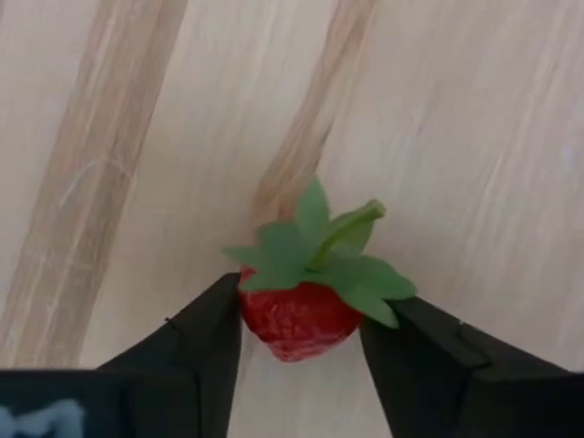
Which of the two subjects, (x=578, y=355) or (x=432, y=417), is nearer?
(x=432, y=417)

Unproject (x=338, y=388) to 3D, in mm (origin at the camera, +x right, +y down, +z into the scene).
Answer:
(14, 50, 117)

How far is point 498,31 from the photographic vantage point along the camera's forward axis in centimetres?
11.1

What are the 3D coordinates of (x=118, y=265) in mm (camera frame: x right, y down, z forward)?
(-50, 13, 108)

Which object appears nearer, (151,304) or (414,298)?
(414,298)

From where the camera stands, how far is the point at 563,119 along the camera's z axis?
0.378 ft

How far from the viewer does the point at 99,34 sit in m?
0.102

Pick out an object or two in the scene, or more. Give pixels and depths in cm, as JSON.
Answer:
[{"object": "small red strawberry", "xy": [298, 309], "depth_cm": 8.7}, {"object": "wooden worktop", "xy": [51, 145], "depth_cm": 10.4}]

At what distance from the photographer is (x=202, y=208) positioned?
109mm

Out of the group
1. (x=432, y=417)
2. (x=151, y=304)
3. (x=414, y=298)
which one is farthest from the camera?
(x=151, y=304)

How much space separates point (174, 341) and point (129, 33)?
0.084 meters

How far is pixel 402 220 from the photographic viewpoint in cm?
11.4

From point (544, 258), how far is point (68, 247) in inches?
5.37

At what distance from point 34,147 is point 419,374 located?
110 millimetres

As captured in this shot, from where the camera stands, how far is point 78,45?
0.102 m

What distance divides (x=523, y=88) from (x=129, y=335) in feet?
0.430

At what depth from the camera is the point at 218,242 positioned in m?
0.110

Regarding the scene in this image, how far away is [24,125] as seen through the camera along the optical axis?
103 mm
